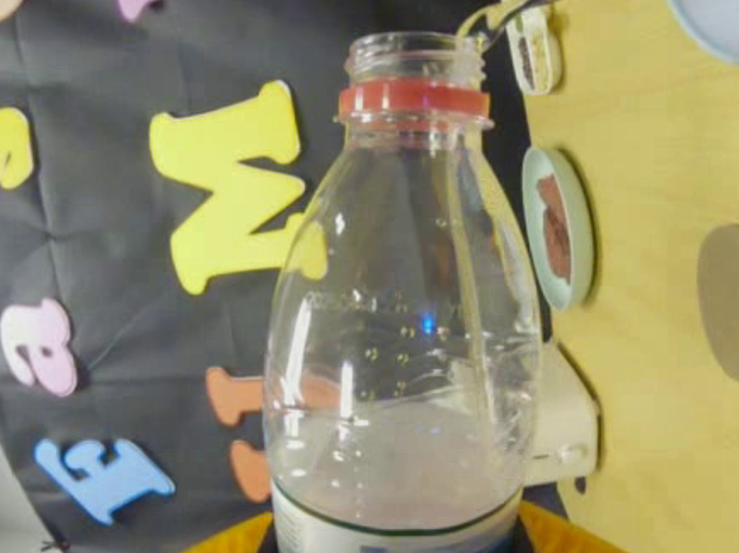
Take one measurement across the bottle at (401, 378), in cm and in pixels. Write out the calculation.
Actual span ≈ 5.2 cm
Opposite edges: (266, 364), (535, 392)
Span in pixels = √((535 − 266)² + (392 − 364)²) = 270 px
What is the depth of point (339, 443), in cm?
9.7
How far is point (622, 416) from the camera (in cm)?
51.0
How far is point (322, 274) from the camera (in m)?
0.10
